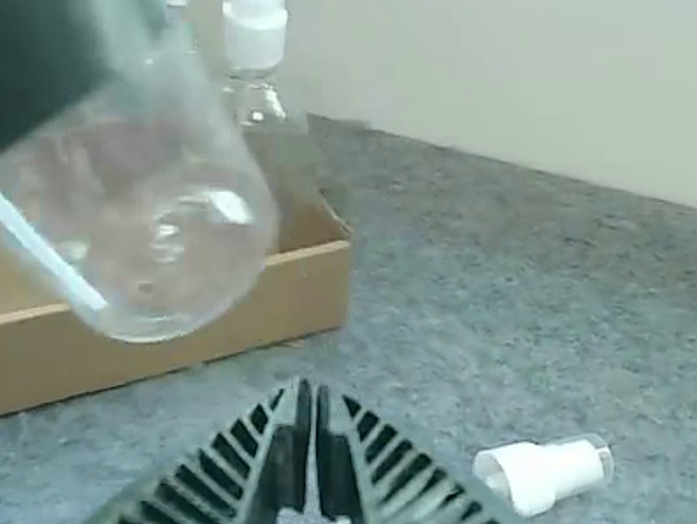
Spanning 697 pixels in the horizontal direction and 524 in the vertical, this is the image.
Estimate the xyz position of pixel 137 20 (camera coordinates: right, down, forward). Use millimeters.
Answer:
(-23, -26, 85)

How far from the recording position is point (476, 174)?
0.441 meters

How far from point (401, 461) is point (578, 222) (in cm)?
31.7

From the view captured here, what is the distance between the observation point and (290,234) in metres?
0.353

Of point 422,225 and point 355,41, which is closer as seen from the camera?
point 422,225

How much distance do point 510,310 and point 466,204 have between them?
91mm

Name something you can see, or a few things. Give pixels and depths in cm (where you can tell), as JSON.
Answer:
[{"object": "held bottle", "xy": [139, 197]}, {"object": "box", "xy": [148, 366], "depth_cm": 29.1}]

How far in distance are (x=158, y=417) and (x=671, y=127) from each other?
296 millimetres

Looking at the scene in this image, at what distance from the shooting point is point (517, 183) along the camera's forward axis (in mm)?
434

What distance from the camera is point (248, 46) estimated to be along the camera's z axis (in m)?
0.266

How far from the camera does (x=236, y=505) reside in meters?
0.098

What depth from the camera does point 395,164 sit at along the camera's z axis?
451 millimetres

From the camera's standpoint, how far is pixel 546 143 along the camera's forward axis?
44.5 centimetres

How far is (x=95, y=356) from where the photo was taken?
278mm

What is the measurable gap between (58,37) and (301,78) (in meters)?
0.435

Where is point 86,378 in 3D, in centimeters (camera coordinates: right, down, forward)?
(-9.2, 4.1, 28.2)

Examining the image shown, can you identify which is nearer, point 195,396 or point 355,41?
point 195,396

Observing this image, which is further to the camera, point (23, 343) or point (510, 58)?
point (510, 58)
